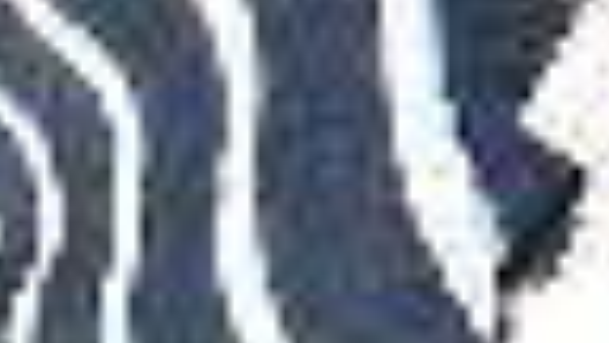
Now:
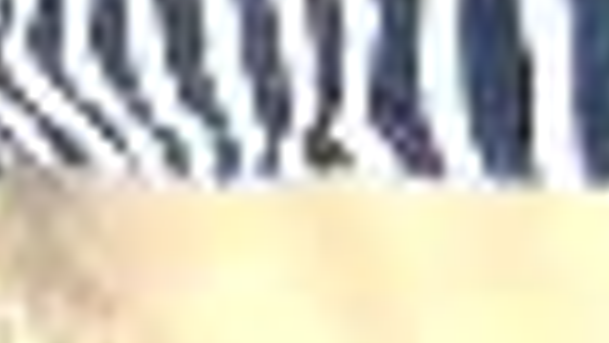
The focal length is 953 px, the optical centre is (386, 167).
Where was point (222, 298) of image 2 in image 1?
out of view
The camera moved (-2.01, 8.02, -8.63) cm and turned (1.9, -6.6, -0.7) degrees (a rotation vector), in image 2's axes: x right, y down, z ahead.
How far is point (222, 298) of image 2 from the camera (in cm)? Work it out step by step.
Same point in image 1: out of view, so can't triangulate
Depth ≈ 43.1 cm
